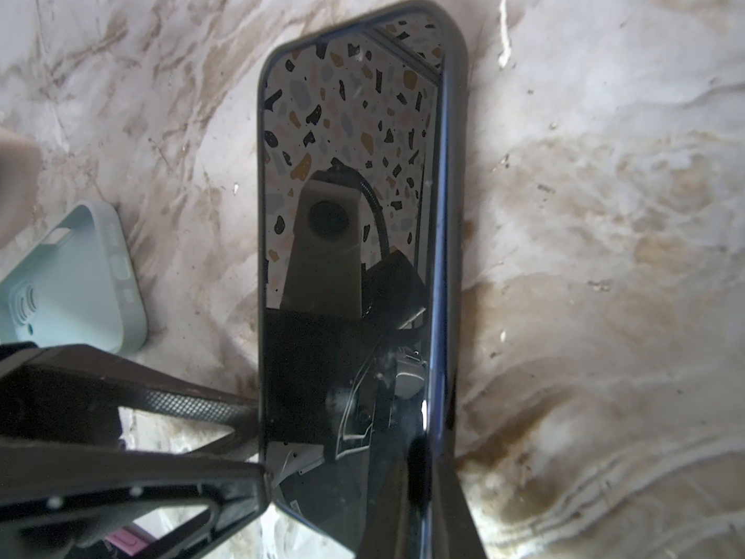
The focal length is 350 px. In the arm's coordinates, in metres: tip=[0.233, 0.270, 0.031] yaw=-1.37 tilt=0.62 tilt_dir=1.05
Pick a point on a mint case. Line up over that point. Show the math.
Mint case: at (71, 288)
Where the gripper would land: (443, 442)
Gap right in the image ≈ -0.233 m
Gap up in the image ≈ 0.035 m
Image right, in the arm's axes = (cos(yaw), sin(yaw)) = (cos(-1.37), sin(-1.37)) = (0.199, -0.980)
Image up, in the arm's axes = (-sin(yaw), cos(yaw)) = (0.980, 0.199)
Move = gap right · image right + gap up · image up = -0.233 · (0.199, -0.980) + 0.035 · (0.980, 0.199) = (-0.012, 0.235) m
Goal = tip + move = (0.233, 0.270) + (-0.012, 0.235) = (0.221, 0.505) m
Distance to move = √((-0.012)² + 0.235²) = 0.235 m
Lined up before moving (within 0.02 m)? 0.235 ≥ 0.02, so no
